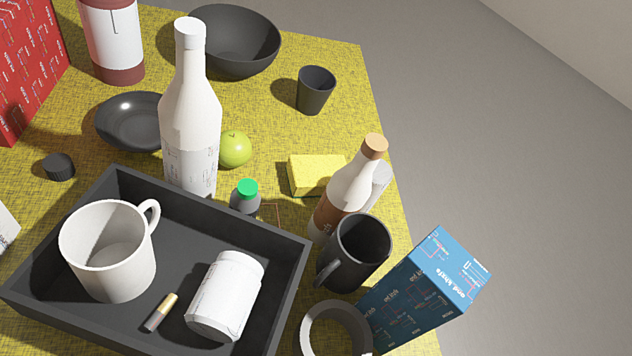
Prompt: Can you tell how far the bottle at (346,189) is from the camera? Report lengths in inches. Roughly is fine. Digits only.
Response: 19

Prompt: Please report the distance between the lens and the box at (422,292). Report lengths in inches. Roughly is fine. Digits only.
Response: 16

Prompt: How far off is the mug at (109,245) from whoever took this picture? Report lengths in inches. Roughly is fine. Digits only.
Response: 20

Prompt: Distance from camera: which is greater, the sponge at (311,174) or the point at (237,213)?
Response: sponge at (311,174)

